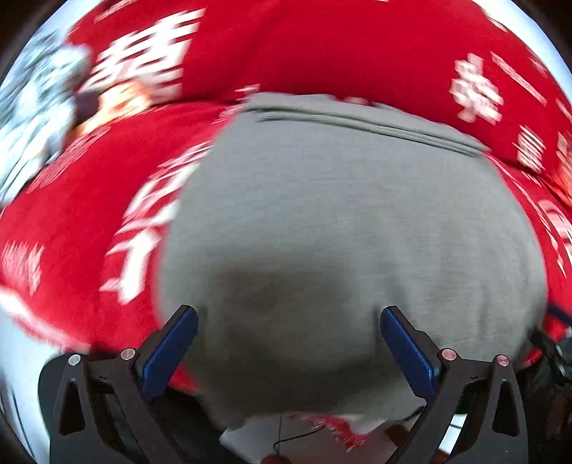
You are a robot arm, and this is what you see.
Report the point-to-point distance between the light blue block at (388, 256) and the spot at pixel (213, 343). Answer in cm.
not in the image
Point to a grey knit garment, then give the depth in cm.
(340, 221), 14.6 centimetres
